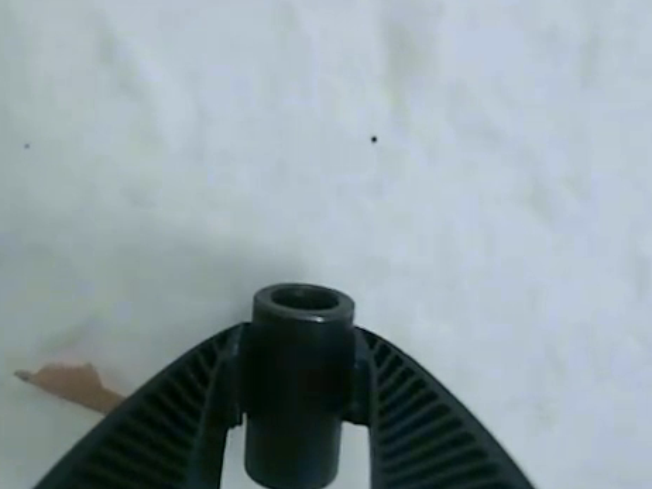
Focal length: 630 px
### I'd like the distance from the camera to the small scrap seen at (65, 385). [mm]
138 mm

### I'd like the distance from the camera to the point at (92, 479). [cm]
8.7 cm

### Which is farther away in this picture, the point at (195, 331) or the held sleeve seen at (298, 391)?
The point at (195, 331)

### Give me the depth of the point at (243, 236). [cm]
13.6 cm

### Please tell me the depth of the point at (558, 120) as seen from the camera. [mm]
137 mm

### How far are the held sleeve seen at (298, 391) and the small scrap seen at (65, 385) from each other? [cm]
5.6 cm

